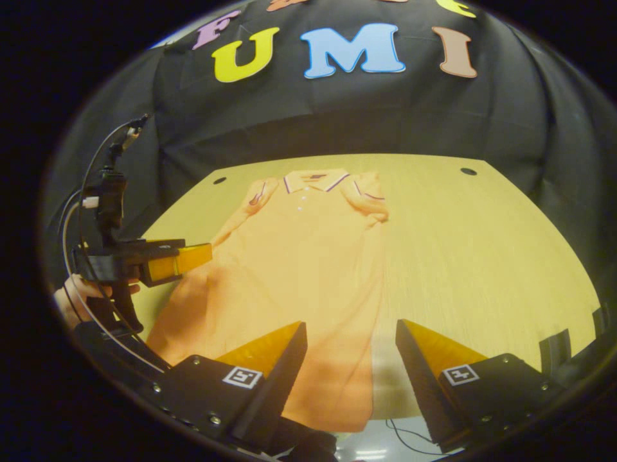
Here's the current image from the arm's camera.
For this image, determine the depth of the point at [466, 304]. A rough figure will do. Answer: Maybe 18 centimeters.
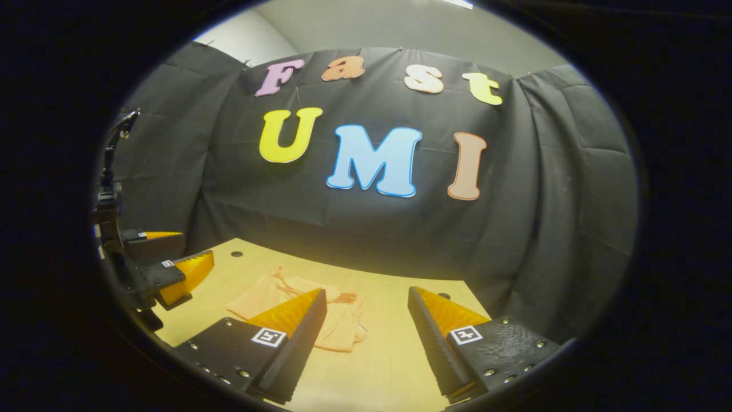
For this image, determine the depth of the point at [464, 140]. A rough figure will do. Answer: Maybe 61 centimeters.
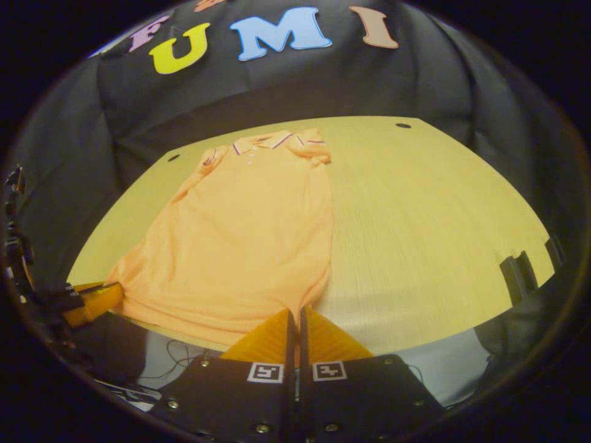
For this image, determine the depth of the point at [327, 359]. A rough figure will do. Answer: Maybe 7 centimeters.
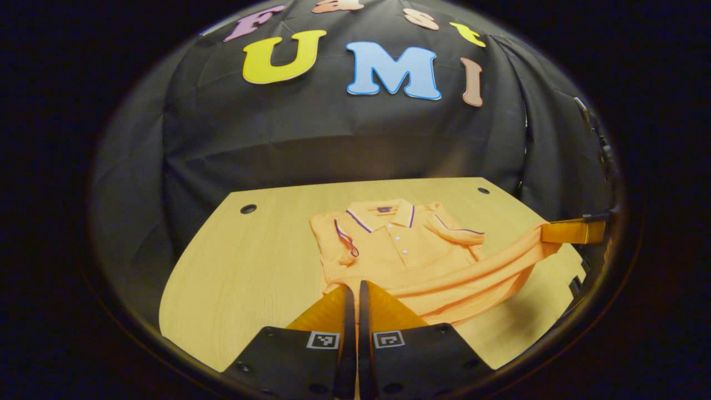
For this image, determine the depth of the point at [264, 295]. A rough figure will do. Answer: Maybe 25 centimeters.
